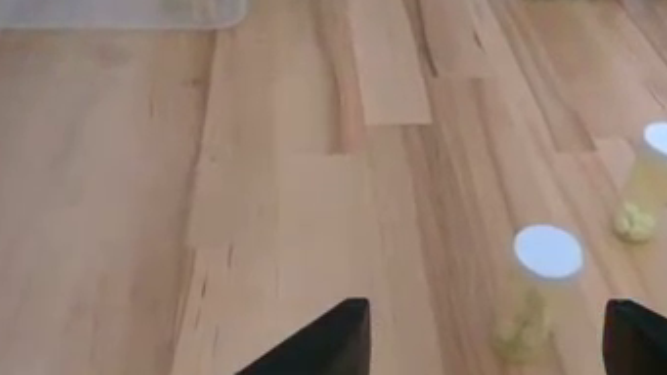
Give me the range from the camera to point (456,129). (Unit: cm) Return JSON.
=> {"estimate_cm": 38.3}
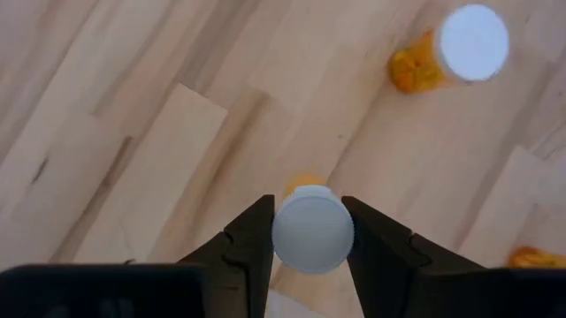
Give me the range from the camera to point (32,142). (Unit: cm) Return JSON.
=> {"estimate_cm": 19.2}
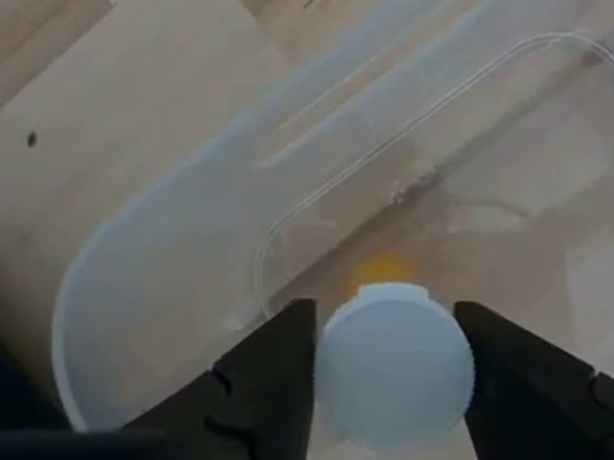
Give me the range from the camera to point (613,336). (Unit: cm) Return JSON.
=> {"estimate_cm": 15.5}
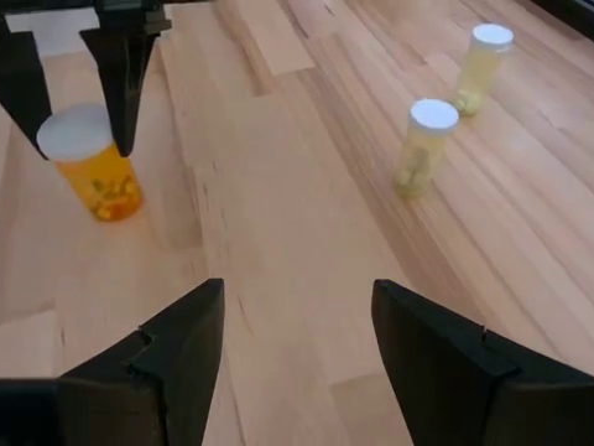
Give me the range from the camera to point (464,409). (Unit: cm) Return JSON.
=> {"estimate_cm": 6.9}
